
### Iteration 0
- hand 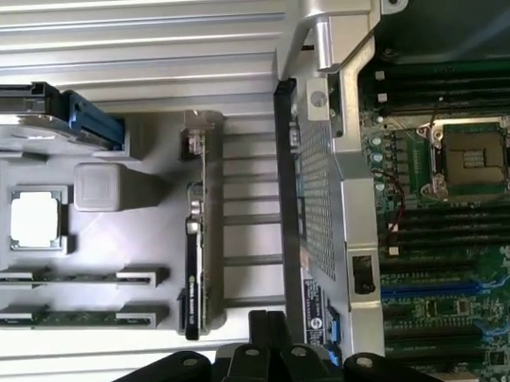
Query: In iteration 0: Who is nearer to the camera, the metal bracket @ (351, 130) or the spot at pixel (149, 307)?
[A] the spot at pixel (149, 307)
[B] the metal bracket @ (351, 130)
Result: B
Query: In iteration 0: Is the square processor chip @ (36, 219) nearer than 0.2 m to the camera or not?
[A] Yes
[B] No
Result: B

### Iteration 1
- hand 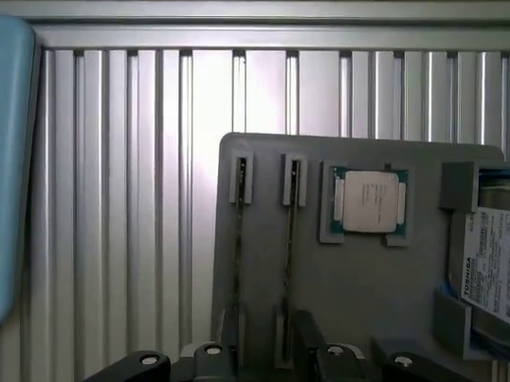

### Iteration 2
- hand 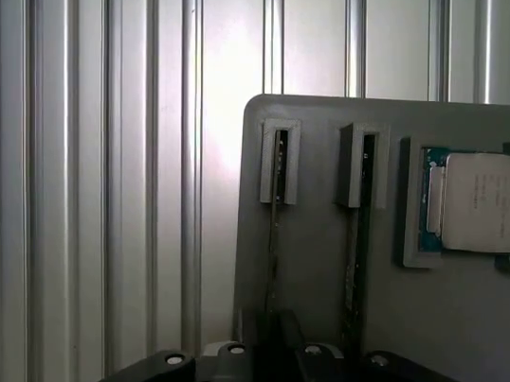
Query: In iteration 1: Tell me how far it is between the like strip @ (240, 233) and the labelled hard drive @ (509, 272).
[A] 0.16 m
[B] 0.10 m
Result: A

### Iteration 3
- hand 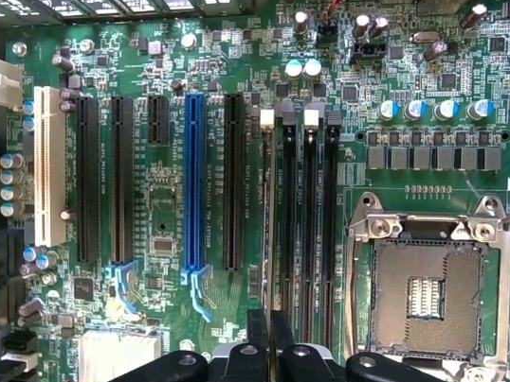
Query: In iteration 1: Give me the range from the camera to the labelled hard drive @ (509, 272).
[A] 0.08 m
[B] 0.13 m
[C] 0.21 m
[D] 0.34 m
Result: C
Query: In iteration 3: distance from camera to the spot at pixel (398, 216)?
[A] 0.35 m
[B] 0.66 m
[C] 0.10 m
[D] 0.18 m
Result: D
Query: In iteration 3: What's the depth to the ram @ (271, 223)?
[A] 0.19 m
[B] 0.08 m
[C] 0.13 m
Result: A
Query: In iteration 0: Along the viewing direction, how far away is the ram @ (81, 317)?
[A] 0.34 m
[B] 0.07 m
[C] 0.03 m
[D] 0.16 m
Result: A
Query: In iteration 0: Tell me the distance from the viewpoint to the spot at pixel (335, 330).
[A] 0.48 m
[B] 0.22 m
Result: B
